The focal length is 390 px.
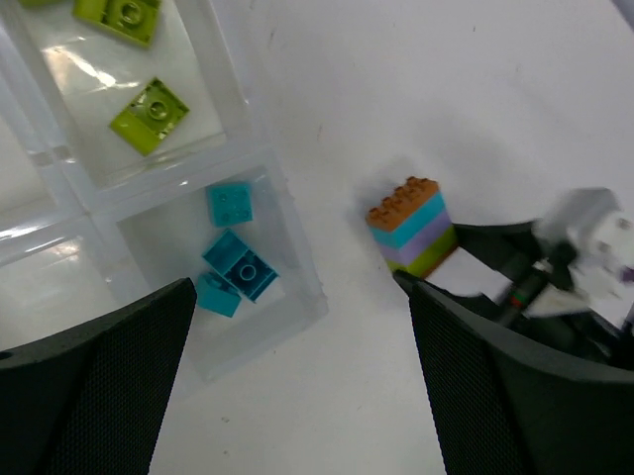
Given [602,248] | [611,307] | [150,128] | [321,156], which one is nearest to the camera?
[602,248]

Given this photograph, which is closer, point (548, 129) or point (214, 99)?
point (214, 99)

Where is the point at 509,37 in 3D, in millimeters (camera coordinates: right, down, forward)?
(214, -224, 423)

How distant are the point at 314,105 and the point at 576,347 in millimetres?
278

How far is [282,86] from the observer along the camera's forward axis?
1.083 ft

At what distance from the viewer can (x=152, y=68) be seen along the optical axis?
0.283m

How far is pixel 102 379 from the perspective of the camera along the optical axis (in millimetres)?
86

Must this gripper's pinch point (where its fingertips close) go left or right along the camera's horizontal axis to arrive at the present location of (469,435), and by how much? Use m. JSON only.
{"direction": "right", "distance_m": 0.043}

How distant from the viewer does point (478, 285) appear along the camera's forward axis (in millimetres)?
506

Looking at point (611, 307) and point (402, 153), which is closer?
point (402, 153)

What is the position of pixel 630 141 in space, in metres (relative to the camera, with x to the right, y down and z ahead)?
(0.472, -0.148, 0.575)

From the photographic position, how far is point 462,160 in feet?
1.440

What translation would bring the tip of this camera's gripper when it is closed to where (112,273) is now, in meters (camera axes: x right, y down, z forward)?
(-0.119, 0.003, 0.087)

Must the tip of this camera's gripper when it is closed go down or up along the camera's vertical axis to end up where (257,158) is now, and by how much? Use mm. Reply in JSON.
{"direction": "up", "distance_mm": 72}

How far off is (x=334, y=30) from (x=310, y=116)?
0.076 m

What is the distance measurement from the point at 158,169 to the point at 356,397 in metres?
0.354

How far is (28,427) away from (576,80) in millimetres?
616

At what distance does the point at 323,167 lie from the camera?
366 millimetres

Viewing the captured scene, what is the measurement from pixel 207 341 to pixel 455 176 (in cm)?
31.8

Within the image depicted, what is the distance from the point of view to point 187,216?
319mm

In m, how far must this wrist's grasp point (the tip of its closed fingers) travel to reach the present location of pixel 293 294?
0.219

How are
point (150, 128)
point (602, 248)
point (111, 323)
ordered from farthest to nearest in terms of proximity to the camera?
point (150, 128) → point (602, 248) → point (111, 323)

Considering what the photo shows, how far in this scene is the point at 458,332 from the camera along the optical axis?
0.328ft

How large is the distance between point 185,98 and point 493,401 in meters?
0.295

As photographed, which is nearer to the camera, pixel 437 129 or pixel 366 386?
pixel 437 129

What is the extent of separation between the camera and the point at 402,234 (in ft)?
1.084

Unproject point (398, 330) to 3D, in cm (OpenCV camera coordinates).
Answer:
(9.9, 10.8, 46.3)
